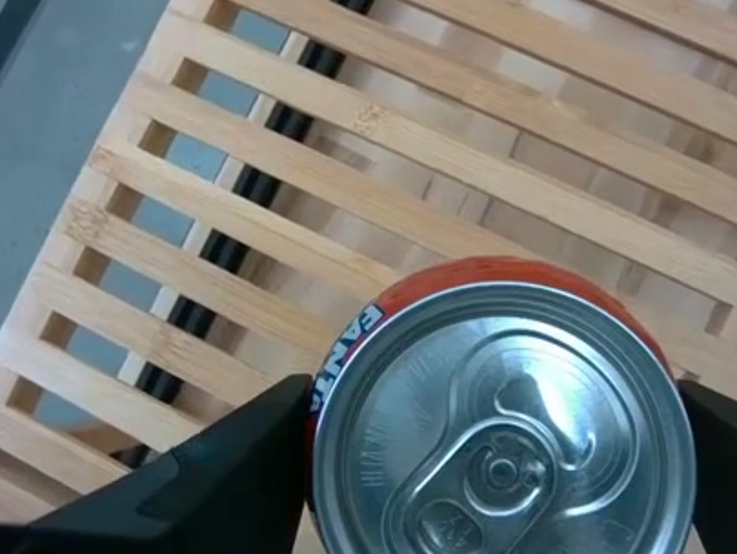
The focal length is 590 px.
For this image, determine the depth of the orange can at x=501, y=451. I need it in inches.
The depth is 3.2 inches.
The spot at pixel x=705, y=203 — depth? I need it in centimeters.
Roughly 19.3 centimeters.
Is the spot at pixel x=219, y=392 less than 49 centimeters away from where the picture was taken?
yes
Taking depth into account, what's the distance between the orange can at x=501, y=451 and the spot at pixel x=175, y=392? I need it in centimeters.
16.9 centimeters or so.
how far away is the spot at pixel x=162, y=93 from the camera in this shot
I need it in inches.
Somewhere near 9.2 inches.
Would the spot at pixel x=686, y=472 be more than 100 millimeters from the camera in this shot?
no
